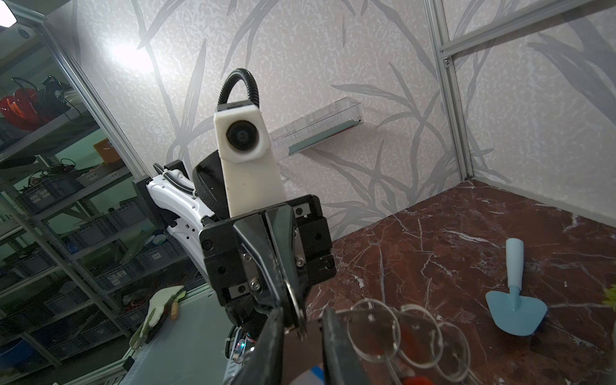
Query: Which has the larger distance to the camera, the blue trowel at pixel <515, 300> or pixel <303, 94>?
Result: pixel <303, 94>
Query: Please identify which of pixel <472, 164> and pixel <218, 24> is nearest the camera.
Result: pixel <218, 24>
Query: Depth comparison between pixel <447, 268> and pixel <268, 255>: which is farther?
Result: pixel <447, 268>
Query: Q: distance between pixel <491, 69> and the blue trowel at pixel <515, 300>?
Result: 519 millimeters
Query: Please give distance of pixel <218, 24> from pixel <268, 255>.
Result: 740 millimeters
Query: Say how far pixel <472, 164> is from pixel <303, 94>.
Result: 619 millimeters
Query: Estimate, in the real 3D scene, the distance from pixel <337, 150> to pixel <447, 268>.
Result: 450 millimeters
